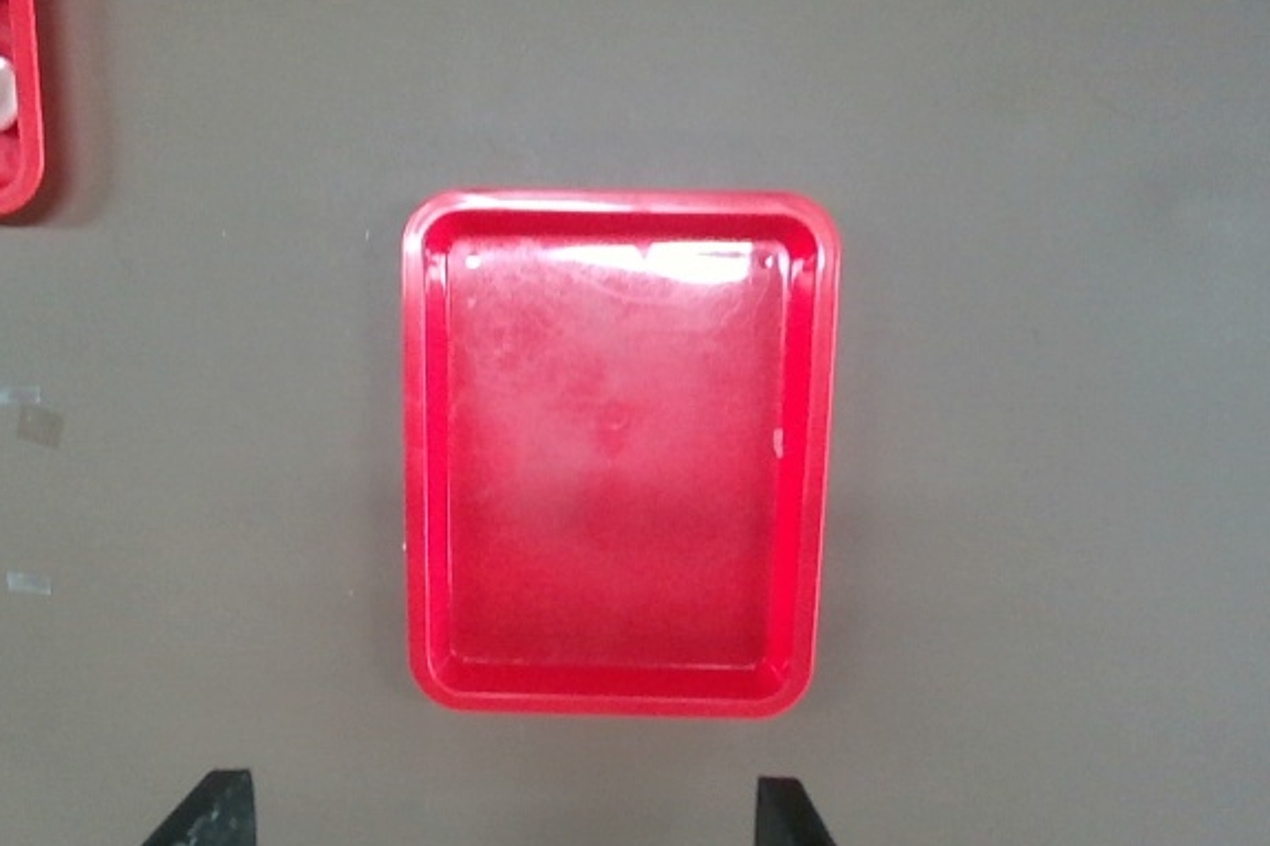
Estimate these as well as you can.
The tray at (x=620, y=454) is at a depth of 22.1 inches.
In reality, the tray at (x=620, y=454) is 10.4 inches wide.
